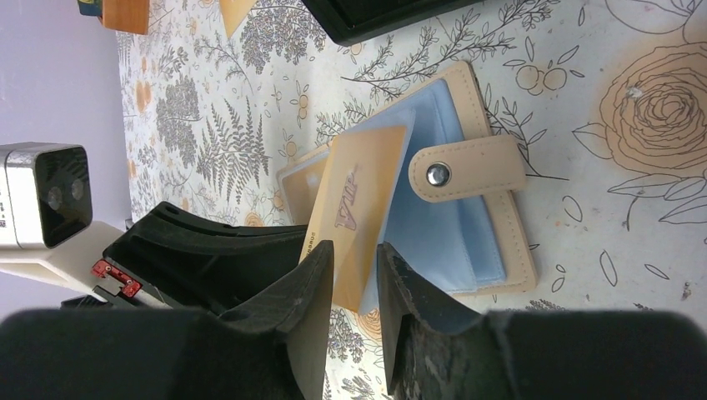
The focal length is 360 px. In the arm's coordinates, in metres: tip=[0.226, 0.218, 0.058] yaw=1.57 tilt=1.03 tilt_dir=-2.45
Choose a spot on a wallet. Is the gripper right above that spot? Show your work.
Wallet: at (453, 227)
Spot straight below the gripper: (416, 232)
Error right in the picture ≈ 0.017 m
Error up in the picture ≈ 0.005 m
Picture right, in the arm's axes = (cos(yaw), sin(yaw)) = (cos(1.57), sin(1.57)) = (0.001, 1.000)
Picture up, in the arm's axes = (-sin(yaw), cos(yaw)) = (-1.000, 0.001)
Move = error right × picture right + error up × picture up = 0.017 × (0.001, 1.000) + 0.005 × (-1.000, 0.001) = (-0.005, 0.017) m
New position = tip + move = (0.226, 0.218) + (-0.005, 0.017) = (0.221, 0.235) m
Distance to move = √((-0.005)² + 0.017²) = 0.018 m
Lined up (within 0.02 m)? 0.018 < 0.02, so yes
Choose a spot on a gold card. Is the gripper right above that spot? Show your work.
Gold card: at (367, 153)
Spot straight below the gripper: (416, 232)
Error right in the picture ≈ -0.018 m
Error up in the picture ≈ 0.039 m
Picture right, in the arm's axes = (cos(yaw), sin(yaw)) = (cos(1.57), sin(1.57)) = (0.001, 1.000)
Picture up, in the arm's axes = (-sin(yaw), cos(yaw)) = (-1.000, 0.001)
Move = error right × picture right + error up × picture up = -0.018 × (0.001, 1.000) + 0.039 × (-1.000, 0.001) = (-0.039, -0.018) m
New position = tip + move = (0.226, 0.218) + (-0.039, -0.018) = (0.187, 0.200) m
Distance to move = √((-0.039)² + (-0.018)²) = 0.043 m
Lined up (within 0.02 m)? 0.043 ≥ 0.02, so no
